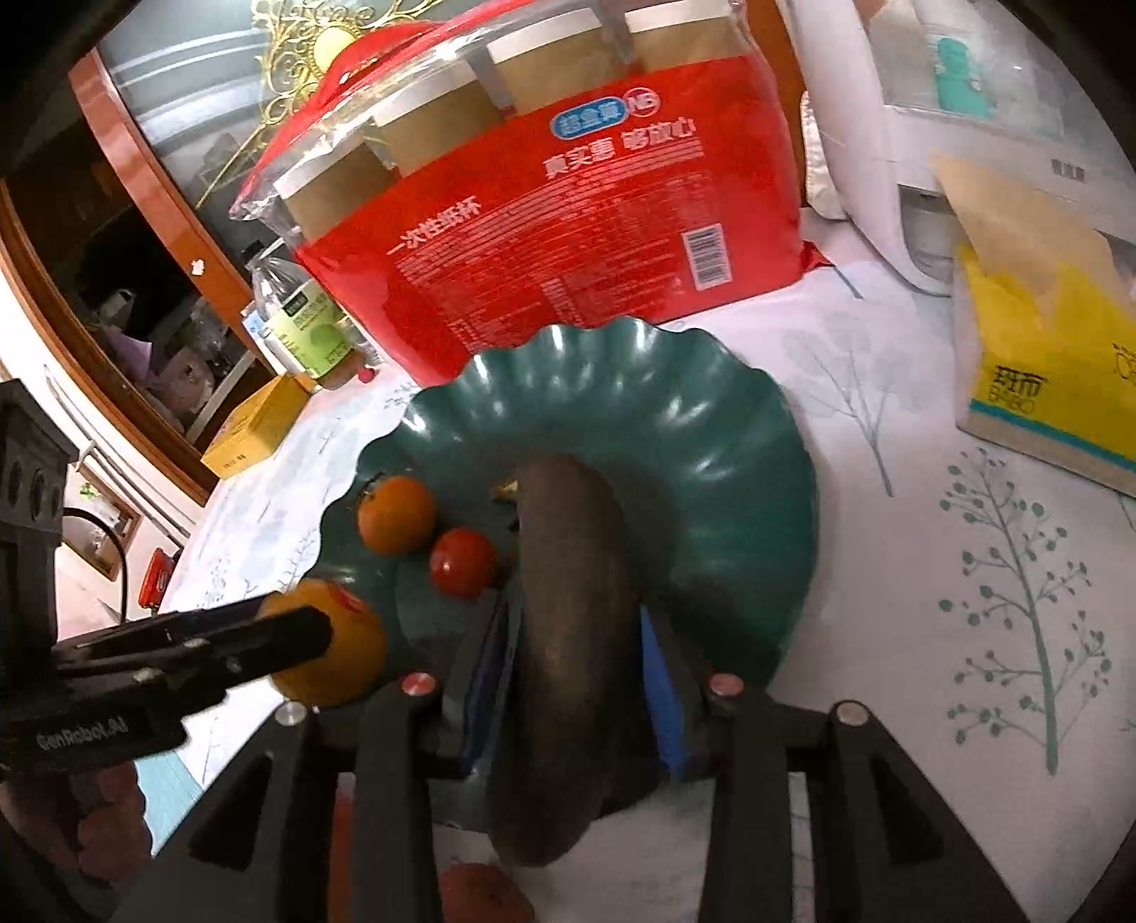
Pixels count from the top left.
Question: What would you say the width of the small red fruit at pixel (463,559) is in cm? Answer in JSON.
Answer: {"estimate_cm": 2.7}

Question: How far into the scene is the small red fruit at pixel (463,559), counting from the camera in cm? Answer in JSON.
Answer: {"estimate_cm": 16.2}

